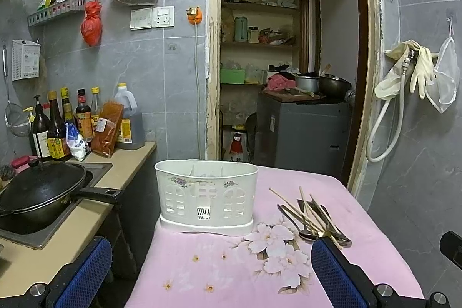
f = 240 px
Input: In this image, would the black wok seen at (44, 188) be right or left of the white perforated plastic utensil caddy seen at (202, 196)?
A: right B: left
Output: B
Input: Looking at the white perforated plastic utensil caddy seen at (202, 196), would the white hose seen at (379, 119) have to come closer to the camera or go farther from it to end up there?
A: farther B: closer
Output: B
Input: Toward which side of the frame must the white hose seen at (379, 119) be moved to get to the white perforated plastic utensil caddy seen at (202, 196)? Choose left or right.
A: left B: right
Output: A
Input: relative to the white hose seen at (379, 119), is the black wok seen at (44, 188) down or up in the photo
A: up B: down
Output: B
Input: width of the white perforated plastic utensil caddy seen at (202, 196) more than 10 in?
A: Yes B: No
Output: B
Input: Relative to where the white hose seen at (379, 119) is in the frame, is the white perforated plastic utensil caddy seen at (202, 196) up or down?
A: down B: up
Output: A
